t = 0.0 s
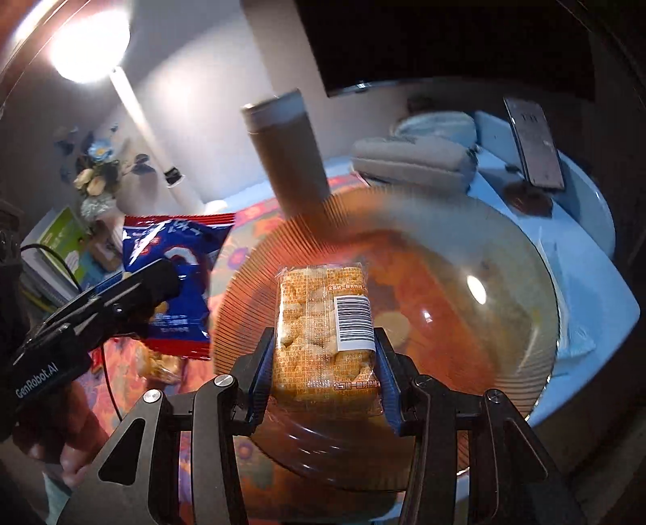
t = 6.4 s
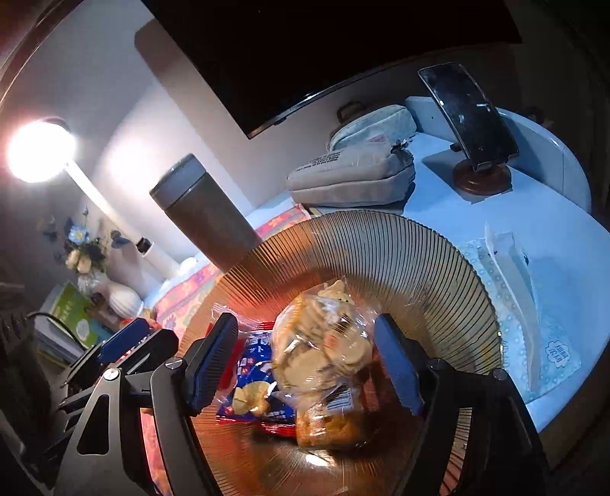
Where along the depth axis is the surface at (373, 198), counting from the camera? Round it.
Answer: 29 centimetres
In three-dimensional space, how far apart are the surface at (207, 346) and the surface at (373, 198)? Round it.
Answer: 27 centimetres
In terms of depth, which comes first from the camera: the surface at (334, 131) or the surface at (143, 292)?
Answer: the surface at (334, 131)
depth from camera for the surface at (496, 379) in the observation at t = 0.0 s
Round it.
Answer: 14 centimetres
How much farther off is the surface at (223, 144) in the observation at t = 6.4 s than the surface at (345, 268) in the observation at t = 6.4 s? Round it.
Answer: 20 centimetres
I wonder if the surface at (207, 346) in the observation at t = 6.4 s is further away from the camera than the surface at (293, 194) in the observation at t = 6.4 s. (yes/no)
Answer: no
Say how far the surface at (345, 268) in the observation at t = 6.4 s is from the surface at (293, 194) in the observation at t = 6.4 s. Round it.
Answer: 20 centimetres
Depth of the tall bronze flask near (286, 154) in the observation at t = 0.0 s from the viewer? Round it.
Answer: 24 centimetres
